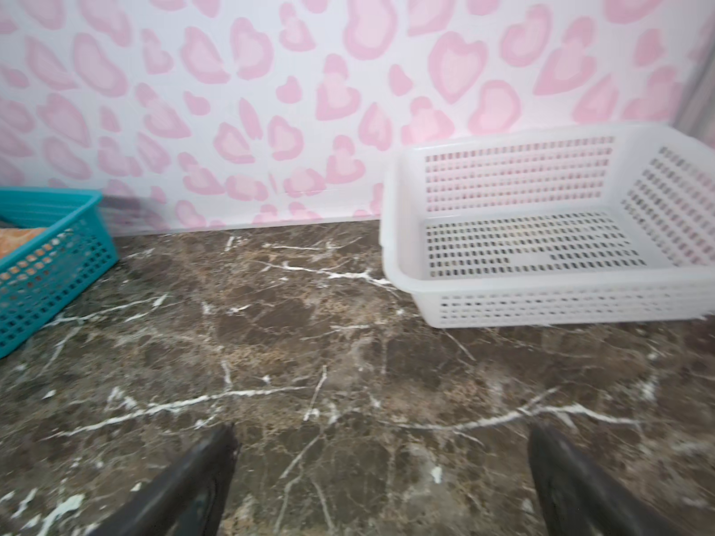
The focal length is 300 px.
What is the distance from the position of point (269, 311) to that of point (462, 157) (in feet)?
1.076

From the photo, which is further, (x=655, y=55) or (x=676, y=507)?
(x=655, y=55)

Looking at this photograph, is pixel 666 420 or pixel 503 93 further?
pixel 503 93

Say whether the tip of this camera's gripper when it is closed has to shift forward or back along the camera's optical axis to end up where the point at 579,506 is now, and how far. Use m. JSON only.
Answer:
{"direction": "back", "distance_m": 0.027}

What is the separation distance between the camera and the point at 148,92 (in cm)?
46.4

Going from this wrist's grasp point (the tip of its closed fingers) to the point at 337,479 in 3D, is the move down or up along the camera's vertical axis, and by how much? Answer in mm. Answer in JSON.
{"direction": "down", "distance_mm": 116}

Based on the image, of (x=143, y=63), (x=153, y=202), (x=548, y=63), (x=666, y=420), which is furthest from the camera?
(x=153, y=202)

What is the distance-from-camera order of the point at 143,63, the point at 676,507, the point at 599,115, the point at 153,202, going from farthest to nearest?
the point at 153,202 > the point at 143,63 > the point at 599,115 > the point at 676,507

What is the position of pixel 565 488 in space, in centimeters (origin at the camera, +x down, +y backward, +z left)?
(5.2, -7.2, -5.3)

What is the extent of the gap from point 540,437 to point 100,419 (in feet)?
1.401

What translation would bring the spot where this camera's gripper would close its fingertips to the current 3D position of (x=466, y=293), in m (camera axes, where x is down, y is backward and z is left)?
(-0.030, -0.162, -0.090)

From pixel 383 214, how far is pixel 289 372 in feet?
0.623

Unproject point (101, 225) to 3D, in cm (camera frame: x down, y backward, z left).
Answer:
(-6.3, -50.3, 39.9)

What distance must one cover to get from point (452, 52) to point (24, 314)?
650 mm

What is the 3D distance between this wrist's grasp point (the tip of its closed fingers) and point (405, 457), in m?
0.193

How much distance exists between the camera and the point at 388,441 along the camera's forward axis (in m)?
0.265

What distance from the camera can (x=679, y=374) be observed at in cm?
25.2

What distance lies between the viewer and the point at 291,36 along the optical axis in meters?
0.390

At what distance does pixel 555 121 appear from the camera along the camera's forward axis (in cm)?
39.9

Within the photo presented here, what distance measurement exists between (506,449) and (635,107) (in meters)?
0.440

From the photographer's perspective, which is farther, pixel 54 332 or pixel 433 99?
pixel 54 332

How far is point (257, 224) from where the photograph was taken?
55.4cm

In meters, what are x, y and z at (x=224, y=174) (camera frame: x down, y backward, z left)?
(-0.149, -0.534, 0.226)

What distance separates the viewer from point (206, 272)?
19.07 inches

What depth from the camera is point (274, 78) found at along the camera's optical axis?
0.425m

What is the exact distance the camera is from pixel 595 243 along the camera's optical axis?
368mm

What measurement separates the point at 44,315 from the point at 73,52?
1.132 ft
